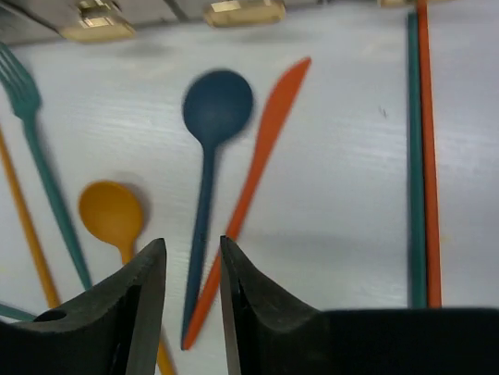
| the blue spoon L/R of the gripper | right |
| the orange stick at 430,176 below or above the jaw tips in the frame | above |
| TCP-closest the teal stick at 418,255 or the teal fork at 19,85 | the teal stick |
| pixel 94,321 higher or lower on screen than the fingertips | lower |
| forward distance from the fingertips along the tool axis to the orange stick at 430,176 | 0.050 meters |
